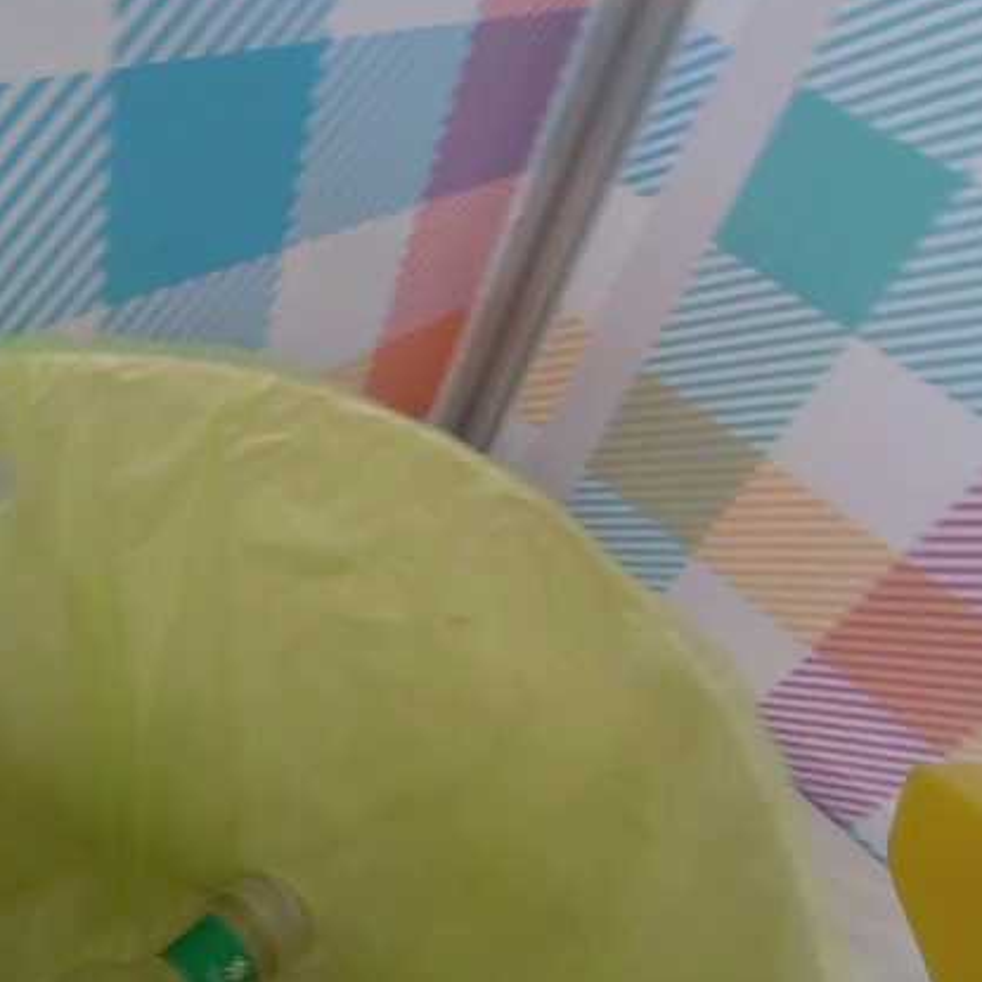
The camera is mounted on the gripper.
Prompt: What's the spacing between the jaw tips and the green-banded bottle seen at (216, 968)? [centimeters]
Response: 33.0 centimeters in a straight line.

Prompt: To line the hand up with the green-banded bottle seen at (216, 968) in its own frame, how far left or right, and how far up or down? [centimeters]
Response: The gripper should go 8.1 centimeters to the left and 26.9 centimeters down.

